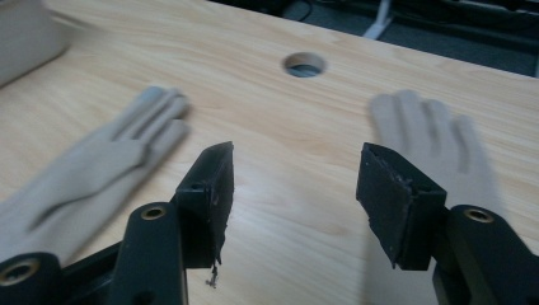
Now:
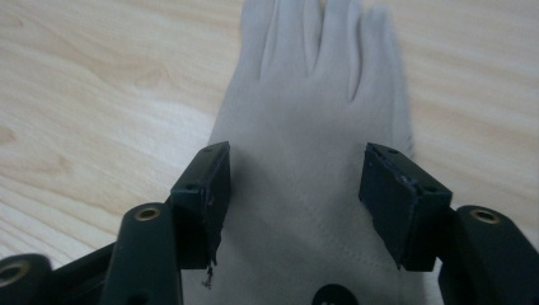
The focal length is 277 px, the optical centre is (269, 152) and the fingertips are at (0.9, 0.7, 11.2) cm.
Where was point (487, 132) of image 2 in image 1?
out of view
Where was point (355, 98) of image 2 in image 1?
[465, 171]
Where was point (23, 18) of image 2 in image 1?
[219, 102]
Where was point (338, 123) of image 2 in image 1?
[453, 186]
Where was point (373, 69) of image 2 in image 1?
[474, 154]
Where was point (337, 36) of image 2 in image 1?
[444, 131]
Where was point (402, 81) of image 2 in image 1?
[490, 161]
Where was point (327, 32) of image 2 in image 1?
[438, 128]
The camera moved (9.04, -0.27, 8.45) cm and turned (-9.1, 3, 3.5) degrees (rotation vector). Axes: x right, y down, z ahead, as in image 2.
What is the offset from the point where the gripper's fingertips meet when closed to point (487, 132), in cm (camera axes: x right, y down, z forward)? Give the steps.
In image 1: out of view, so can't triangulate
Estimated depth ≈ 12.7 cm
Right of the camera = (x − centre x) × depth / focal length = (487 − 269) × 12.7 / 277 = 10.0 cm
Down from the camera = (y − centre y) × depth / focal length = (132 − 152) × 12.7 / 277 = -0.9 cm
Offset = (right, down, depth) − fingertips = (10.0, -0.9, 12.7) − (0.9, 0.7, 11.2) = (9.1, -1.6, 1.5) cm
Between the fingers? no
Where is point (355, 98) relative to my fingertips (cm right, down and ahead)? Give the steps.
In image 1: (465, 171)
Lens distortion: small
Without the rotation = (465, 171) rotated by (9.1, -3, -3.5) degrees = (444, 116)
Shift in x = 444 − 355 = 89 px
Pixels from centre = 444 − 269 = 175 px
Depth = (focal length × move right − pixels from centre × move ahead) / shift = (277 × 9.04 − 175 × 8.45) / 89 = (2504.08 − 1478.75) / 89 = 1025.33 / 89 = 11.5 cm
Right of the camera = (x − centre x) × depth / focal length = (355 − 269) × 11.5 / 277 = 3.6 cm
Down from the camera = (y − centre y) × depth / focal length = (98 − 152) × 11.5 / 277 = -2.2 cm
Offset = (right, down, depth) − fingertips = (3.6, -2.2, 11.5) − (0.9, 0.7, 11.2) = (2.7, -2.9, 0.3) cm
Between the fingers? no
